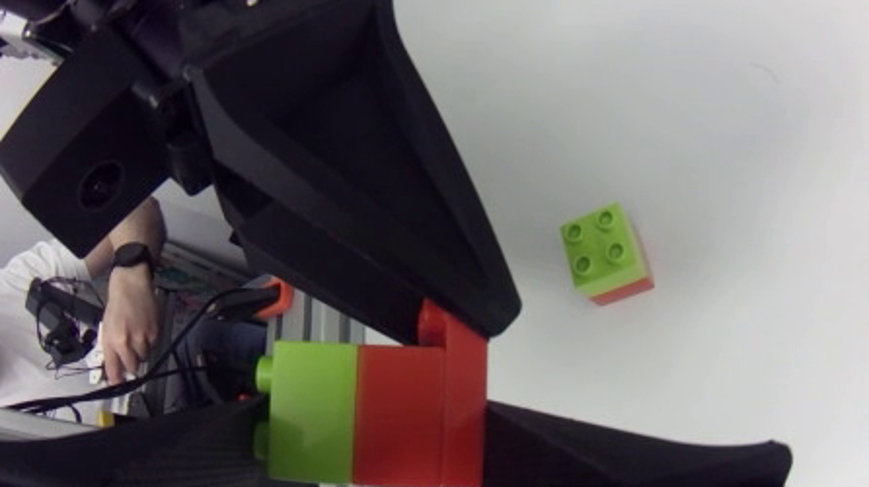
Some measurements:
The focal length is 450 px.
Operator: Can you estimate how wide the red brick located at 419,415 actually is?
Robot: Approx. 0.021 m.
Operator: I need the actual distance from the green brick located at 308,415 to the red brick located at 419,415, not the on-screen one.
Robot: Approx. 0.028 m.
